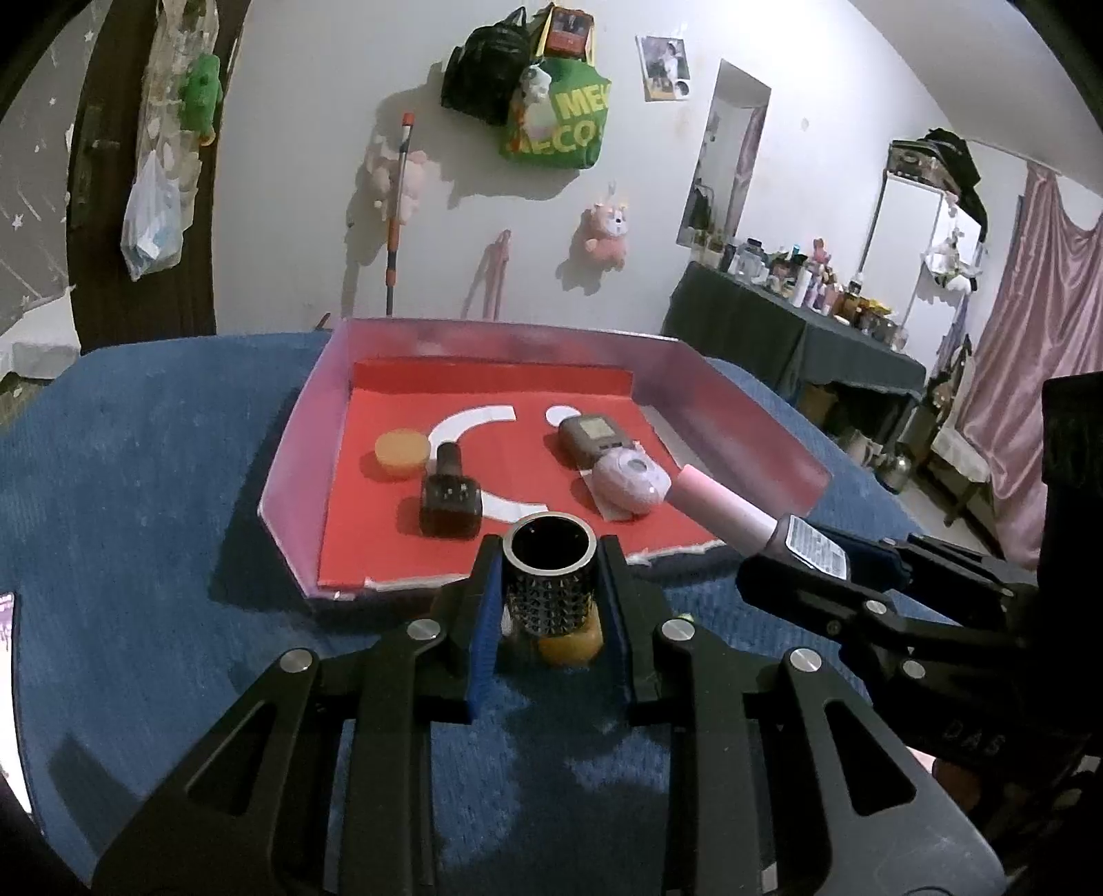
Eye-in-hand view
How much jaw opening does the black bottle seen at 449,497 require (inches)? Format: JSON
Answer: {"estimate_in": 1.3}
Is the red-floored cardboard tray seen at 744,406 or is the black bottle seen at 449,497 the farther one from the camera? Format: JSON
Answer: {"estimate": "red-floored cardboard tray"}
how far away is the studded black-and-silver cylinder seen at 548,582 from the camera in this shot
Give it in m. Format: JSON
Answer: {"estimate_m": 0.105}
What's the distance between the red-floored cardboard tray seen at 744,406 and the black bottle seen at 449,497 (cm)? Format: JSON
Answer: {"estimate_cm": 24.1}
